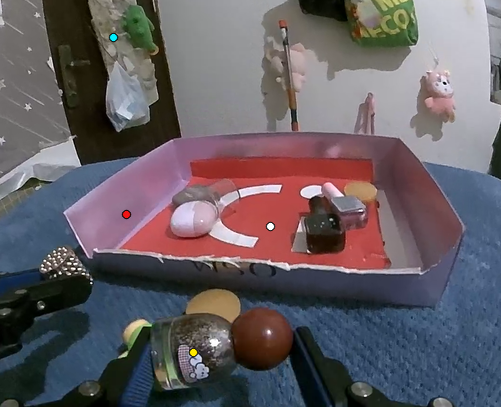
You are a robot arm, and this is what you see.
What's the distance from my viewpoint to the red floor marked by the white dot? 29.6 centimetres.
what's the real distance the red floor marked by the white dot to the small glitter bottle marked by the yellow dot 21.0 centimetres.
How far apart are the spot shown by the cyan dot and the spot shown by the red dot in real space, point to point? 112.4 centimetres.
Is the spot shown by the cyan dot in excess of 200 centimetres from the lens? No.
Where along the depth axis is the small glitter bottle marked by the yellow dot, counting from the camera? 9.1 centimetres.
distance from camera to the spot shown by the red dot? 30.9 centimetres.
